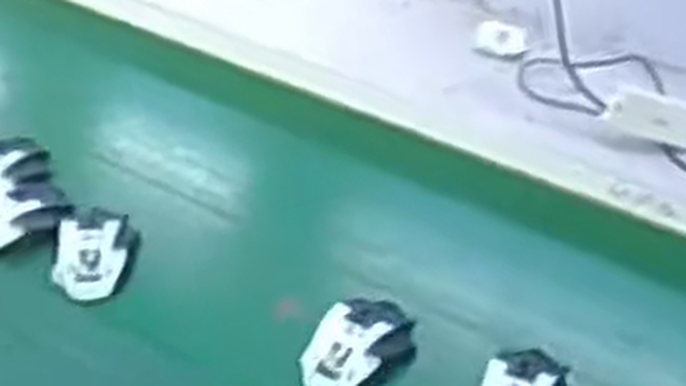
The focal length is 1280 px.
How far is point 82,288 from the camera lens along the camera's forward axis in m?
1.137

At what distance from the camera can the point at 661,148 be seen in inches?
52.83

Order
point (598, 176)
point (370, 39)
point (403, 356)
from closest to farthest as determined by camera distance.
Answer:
point (403, 356), point (598, 176), point (370, 39)

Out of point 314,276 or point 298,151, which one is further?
point 298,151

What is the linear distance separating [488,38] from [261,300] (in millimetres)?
515

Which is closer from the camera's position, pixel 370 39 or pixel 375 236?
pixel 375 236

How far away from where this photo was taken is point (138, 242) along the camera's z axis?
118.9 centimetres

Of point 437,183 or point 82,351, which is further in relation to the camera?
point 437,183

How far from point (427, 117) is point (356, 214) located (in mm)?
220

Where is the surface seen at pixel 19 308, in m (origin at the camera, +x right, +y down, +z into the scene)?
(-0.286, 0.102, 1.130)

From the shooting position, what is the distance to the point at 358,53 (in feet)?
5.066

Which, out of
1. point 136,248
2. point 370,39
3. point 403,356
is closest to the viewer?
point 403,356

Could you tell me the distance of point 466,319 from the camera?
1.153 m

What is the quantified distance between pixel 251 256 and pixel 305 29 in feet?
1.550

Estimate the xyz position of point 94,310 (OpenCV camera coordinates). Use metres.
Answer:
(-0.220, 0.104, 1.134)

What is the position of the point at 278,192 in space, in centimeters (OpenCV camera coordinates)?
(-6.5, -0.1, 129.6)

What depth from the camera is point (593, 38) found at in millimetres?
1584

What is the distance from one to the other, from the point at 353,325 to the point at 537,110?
427 millimetres

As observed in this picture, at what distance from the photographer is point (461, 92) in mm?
1452

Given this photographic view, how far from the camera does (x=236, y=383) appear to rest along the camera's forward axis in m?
1.062

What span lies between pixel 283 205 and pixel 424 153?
0.150m

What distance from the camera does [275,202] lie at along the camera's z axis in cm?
128.2

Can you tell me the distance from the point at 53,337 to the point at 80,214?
5.23 inches
